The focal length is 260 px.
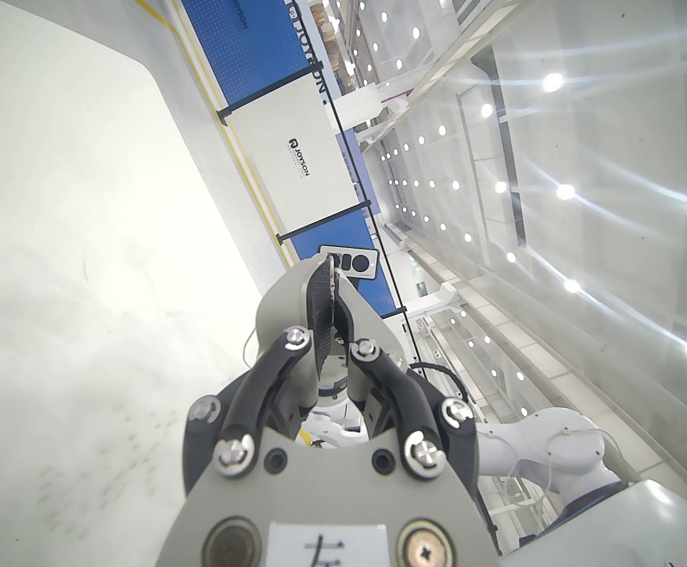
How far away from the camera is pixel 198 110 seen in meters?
2.17

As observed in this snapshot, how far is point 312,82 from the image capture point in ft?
7.98

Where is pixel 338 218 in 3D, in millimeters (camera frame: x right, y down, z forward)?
(46, -760, 3009)

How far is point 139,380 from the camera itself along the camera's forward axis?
0.26m

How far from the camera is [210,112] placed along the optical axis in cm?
241.9

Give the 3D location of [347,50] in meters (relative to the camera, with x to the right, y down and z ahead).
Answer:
(0.425, -7.714, 8.143)

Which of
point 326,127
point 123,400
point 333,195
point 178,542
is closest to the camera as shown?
point 178,542

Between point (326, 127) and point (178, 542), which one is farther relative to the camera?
point (326, 127)

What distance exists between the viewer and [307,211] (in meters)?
2.98

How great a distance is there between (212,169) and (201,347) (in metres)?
2.22

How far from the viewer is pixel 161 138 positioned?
0.42 metres

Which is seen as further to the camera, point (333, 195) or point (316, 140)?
point (333, 195)

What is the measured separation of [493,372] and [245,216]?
729.9 centimetres

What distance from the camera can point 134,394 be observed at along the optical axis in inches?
9.76

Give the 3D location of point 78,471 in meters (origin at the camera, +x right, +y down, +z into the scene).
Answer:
(-0.199, 0.145, 0.179)

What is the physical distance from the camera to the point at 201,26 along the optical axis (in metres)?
2.25

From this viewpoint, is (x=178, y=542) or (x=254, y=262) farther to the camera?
(x=254, y=262)

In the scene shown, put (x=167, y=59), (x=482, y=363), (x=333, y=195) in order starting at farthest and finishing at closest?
(x=482, y=363) → (x=333, y=195) → (x=167, y=59)

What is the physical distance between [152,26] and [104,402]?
2.85m

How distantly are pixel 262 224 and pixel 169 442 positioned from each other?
2895 millimetres

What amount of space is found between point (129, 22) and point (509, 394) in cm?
880.9

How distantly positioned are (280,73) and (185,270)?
287.3 cm

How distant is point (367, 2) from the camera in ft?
23.67
